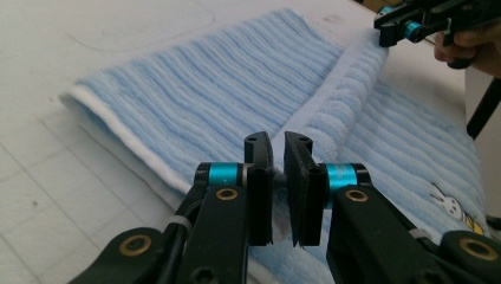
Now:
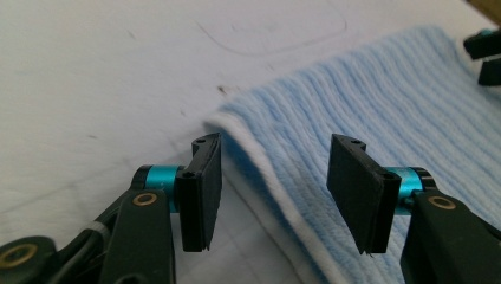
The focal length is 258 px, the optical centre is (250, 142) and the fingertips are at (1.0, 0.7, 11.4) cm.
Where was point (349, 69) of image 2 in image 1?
[201, 47]
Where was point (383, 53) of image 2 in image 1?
[235, 33]
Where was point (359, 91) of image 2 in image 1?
[212, 61]
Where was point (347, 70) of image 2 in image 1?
[199, 48]
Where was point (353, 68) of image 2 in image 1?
[205, 45]
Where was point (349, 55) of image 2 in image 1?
[202, 37]
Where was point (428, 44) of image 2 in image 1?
[282, 22]
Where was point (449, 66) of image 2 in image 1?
[302, 36]
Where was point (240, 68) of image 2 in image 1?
[108, 61]
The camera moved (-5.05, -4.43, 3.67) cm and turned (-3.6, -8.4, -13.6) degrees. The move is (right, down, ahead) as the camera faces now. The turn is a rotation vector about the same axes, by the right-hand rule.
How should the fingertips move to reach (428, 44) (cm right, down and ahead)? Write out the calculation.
Same point in image 1: (282, 22)
Lens distortion: small
With the camera's turn undone = (282, 22) rotated by (3.6, 8.4, 13.6) degrees = (354, 13)
Parallax in x = 354 - 428 = -74 px
Pixels from centre = 354 - 250 = 104 px
Depth = (focal length * move right - pixels from centre * move ahead) / parallax = (258 * (-5.05) - 104 * 3.67) / (-74) = (-1302.9 - 381.68) / (-74) = -1684.58 / (-74) = 22.8 cm
Right of the camera: about 16.0 cm
Down from the camera: about -8.7 cm
From the fingertips = (right, down, depth) - fingertips = (16.0, -8.7, 22.8) - (1.0, 0.7, 11.4) = (15.0, -9.4, 11.4) cm
Between the fingers? no
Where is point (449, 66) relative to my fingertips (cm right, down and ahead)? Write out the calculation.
Same point in image 1: (302, 36)
Lens distortion: small
With the camera's turn undone = (302, 36) rotated by (3.6, 8.4, 13.6) degrees = (372, 32)
Parallax in x = 372 - 449 = -77 px
Pixels from centre = 372 - 250 = 122 px
Depth = (focal length * move right - pixels from centre * move ahead) / parallax = (258 * (-5.05) - 122 * 3.67) / (-77) = (-1302.9 - 447.74) / (-77) = -1750.64 / (-77) = 22.7 cm
Right of the camera: about 17.8 cm
Down from the camera: about -6.7 cm
From the fingertips = (right, down, depth) - fingertips = (17.8, -6.7, 22.7) - (1.0, 0.7, 11.4) = (16.8, -7.4, 11.3) cm
Between the fingers? no
